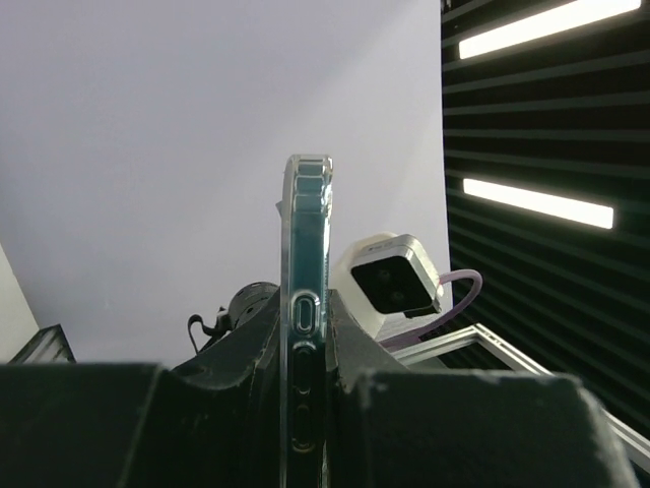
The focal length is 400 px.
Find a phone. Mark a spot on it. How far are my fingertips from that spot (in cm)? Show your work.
Where the fingertips would meet: at (309, 294), depth ≈ 14.9 cm
Phone: at (306, 212), depth ≈ 9.0 cm
Ahead = object depth - fingertip depth = 9.0 - 14.9 = -5.9 cm
Right of the fingertips ≈ 0.1 cm
Down from the fingertips ≈ -2.5 cm
Straight-line distance = √(ahead² + right² + down²) = √((-5.9)² + 0.1² + (-2.5)²) = 6.4 cm
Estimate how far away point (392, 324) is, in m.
1.056
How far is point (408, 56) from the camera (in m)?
0.855
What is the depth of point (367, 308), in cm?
25.7
